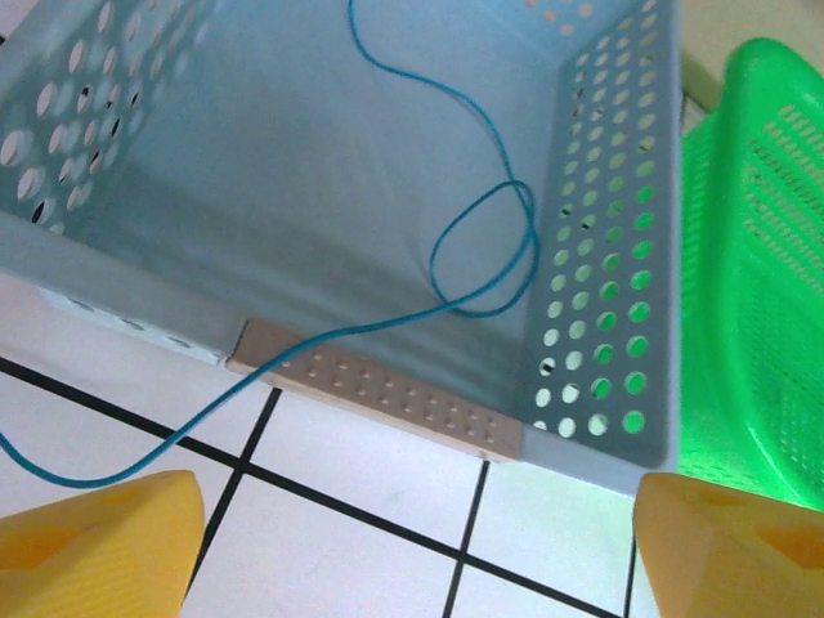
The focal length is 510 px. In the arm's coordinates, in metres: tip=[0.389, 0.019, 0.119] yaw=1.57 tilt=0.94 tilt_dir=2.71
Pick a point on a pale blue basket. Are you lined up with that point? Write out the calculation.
Pale blue basket: pixel (605, 258)
Going straight down, the gripper lands at: (265, 498)
Offset right in the picture ≈ 0.131 m
Offset up in the picture ≈ 0.104 m
Picture right, in the arm's axes = (cos(yaw), sin(yaw)) = (cos(1.57), sin(1.57)) = (0.001, 1.000)
Picture up, in the arm's axes = (-sin(yaw), cos(yaw)) = (-1.000, 0.001)
Move = offset right × picture right + offset up × picture up = 0.131 × (0.001, 1.000) + 0.104 × (-1.000, 0.001) = (-0.104, 0.131) m
New position = tip + move = (0.389, 0.019) + (-0.104, 0.131) = (0.285, 0.150) m
Length of the move = √((-0.104)² + 0.131²) = 0.167 m
Lined up (within 0.02 m)? 0.167 ≥ 0.02, so no
